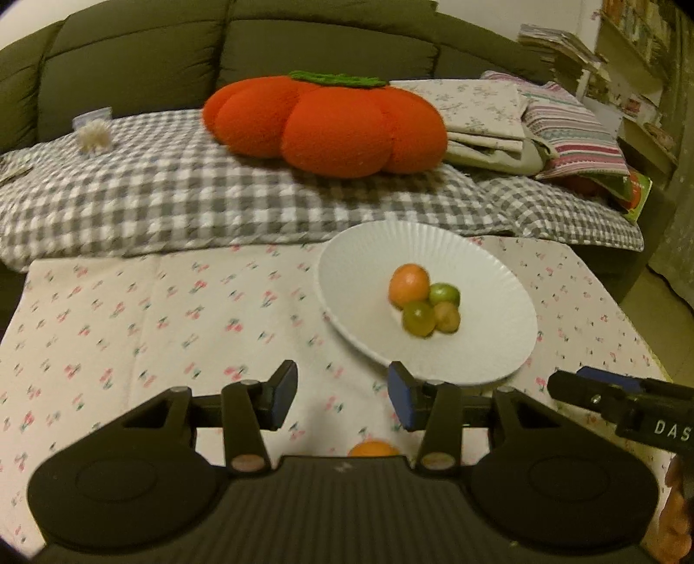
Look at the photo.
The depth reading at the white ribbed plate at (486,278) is 32.0 centimetres.
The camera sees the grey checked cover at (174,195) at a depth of 31.4 centimetres.
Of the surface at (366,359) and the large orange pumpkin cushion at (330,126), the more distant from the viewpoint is the large orange pumpkin cushion at (330,126).
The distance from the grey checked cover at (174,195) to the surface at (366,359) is 26.9 centimetres.
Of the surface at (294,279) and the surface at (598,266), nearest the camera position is the surface at (294,279).
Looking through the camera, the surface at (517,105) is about 52.9 centimetres away.
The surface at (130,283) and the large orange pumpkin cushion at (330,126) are 26.7 centimetres apart.
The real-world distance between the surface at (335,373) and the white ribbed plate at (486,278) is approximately 19.3 centimetres.
